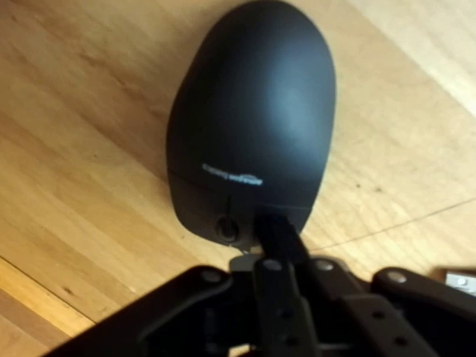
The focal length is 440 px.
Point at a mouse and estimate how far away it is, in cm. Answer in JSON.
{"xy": [254, 103], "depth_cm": 14.1}
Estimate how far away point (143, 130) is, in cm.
19.9
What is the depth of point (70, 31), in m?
0.180
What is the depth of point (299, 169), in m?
0.151
